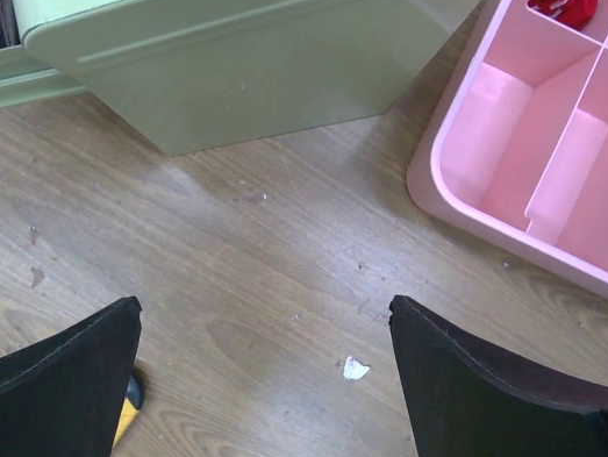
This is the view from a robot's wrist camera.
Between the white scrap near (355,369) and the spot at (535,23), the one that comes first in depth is the spot at (535,23).
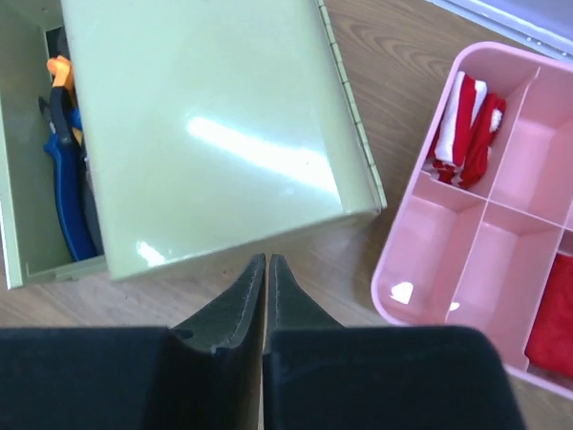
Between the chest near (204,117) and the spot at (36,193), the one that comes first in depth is the chest near (204,117).
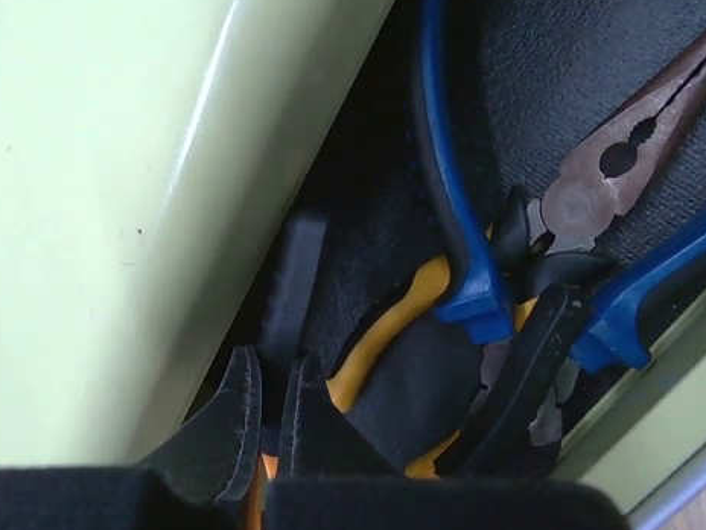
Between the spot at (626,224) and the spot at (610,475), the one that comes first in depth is the spot at (610,475).
